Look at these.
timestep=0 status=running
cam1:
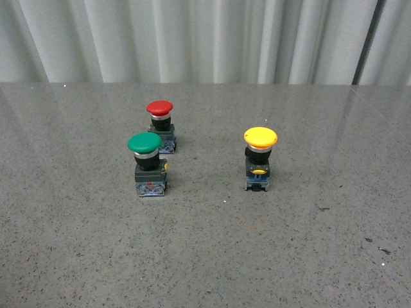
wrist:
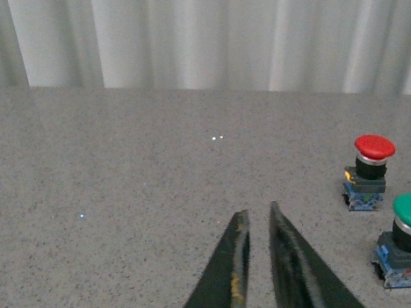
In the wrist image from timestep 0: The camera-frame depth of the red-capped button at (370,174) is 34.2 cm.
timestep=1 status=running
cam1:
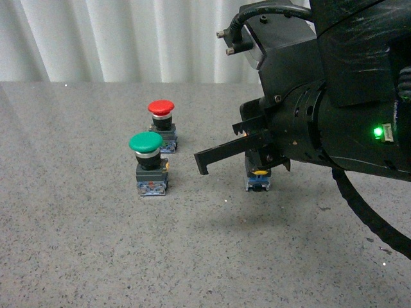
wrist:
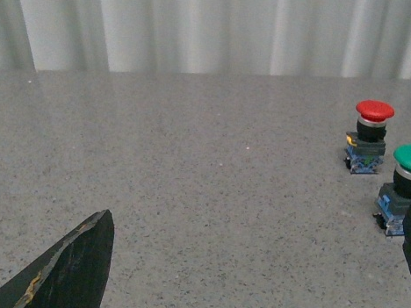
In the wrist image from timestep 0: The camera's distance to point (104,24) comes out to 62.0 cm.
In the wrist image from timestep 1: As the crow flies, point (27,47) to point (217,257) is 62.8 cm.
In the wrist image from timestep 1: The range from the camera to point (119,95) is 59.5 cm.
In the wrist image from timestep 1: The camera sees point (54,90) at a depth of 62.2 cm.
